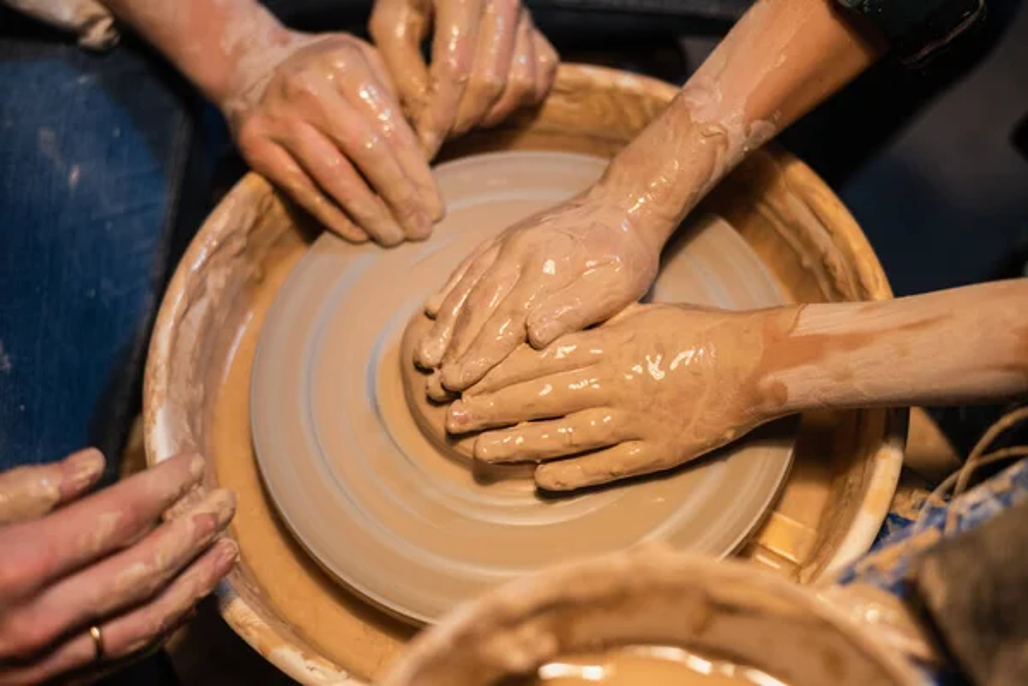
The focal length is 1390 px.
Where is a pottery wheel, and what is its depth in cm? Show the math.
Location: (420, 487)
Edge pixels: (256, 421), (785, 426)
Span in pixels = √((785 − 256)² + (426 − 421)²) = 529 px
True span ≈ 29.2 cm
Distance from the camera = focal length × true span ÷ span in pixels = 1390 × 29.2 ÷ 529 = 76.7 cm
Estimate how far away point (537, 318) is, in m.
0.72
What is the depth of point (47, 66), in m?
0.93
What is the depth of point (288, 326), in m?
0.81
